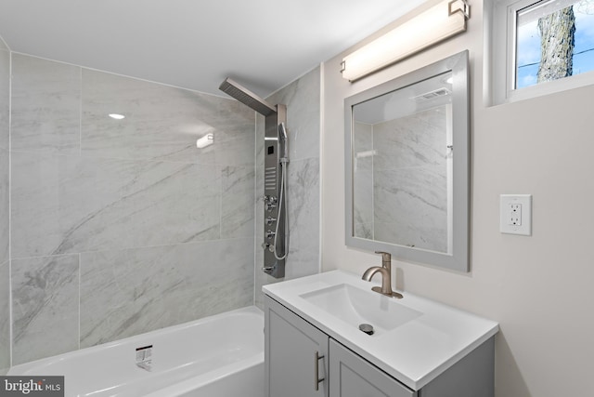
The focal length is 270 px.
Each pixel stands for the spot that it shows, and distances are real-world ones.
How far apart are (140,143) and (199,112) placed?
1.65 feet

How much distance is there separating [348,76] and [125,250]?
1873 millimetres

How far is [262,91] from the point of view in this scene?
2.24m

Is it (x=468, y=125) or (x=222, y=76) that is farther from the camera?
(x=222, y=76)

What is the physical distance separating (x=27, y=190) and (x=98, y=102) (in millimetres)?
686

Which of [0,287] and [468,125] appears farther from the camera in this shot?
[0,287]

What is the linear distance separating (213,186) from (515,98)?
1971 millimetres

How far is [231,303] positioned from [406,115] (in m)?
2.01

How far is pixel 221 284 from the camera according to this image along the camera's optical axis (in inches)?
91.2

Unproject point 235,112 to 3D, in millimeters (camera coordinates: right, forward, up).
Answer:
(-536, 2369, 742)

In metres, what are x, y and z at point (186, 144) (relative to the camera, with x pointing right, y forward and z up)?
(-0.87, 2.14, 0.42)

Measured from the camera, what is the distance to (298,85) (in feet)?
6.39

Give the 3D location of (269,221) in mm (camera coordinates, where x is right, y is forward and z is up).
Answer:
(-216, 2148, -183)

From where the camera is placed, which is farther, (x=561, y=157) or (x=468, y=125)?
(x=468, y=125)

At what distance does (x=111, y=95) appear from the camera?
1.87m

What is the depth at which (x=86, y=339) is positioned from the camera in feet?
5.97

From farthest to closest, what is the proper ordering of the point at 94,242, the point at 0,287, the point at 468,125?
the point at 94,242
the point at 0,287
the point at 468,125

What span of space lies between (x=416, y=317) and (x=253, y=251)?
5.37ft

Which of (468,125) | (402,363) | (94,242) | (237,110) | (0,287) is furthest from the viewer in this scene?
(237,110)

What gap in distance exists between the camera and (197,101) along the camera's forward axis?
2.20 meters

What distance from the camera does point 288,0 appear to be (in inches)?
47.3

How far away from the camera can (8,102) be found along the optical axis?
5.21 ft

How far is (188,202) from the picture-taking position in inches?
84.9
